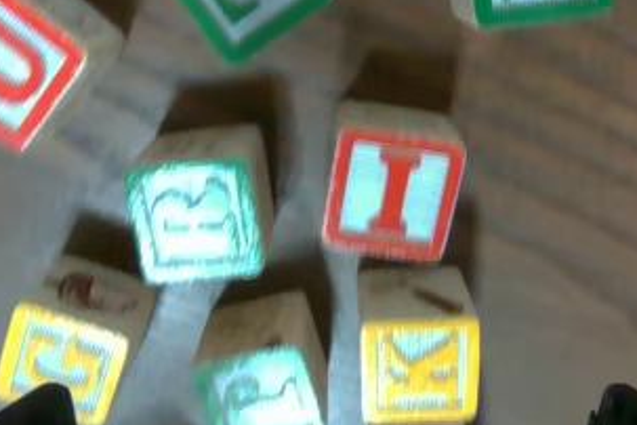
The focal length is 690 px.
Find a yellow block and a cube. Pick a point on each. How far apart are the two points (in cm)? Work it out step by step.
Yellow block: pixel (59, 350), depth ≈ 17.3 cm
Cube: pixel (261, 375), depth ≈ 17.6 cm
Gap across the image ≈ 5.2 cm
Depth gap = 17.6 - 17.3 = 0.3 cm
Straight-line distance = √(gap across the image² + depth gap²) = √(5.2² + 0.3²) = 5.2 cm
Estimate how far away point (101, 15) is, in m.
0.175
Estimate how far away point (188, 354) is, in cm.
20.8
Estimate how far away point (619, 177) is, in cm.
19.0
